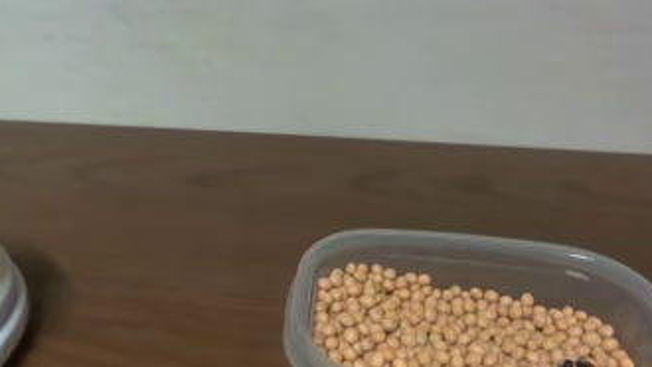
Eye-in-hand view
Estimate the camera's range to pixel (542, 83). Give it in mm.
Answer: About 582 mm.
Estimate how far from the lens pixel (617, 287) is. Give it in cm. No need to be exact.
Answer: It's about 32 cm away.
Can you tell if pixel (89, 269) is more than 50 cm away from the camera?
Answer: nope
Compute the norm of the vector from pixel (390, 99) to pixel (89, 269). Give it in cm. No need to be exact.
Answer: I get 31 cm.
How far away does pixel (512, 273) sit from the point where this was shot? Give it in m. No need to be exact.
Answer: It's about 0.33 m away.
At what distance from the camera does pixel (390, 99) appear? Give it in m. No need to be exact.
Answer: Approximately 0.60 m.
